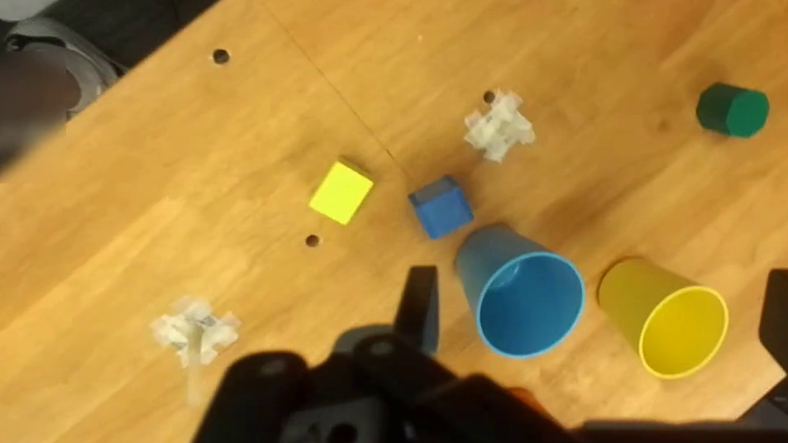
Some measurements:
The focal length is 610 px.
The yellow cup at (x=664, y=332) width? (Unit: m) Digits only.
0.098
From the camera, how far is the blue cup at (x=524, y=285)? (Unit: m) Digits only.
0.468
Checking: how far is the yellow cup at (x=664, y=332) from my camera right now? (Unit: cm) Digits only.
49.8
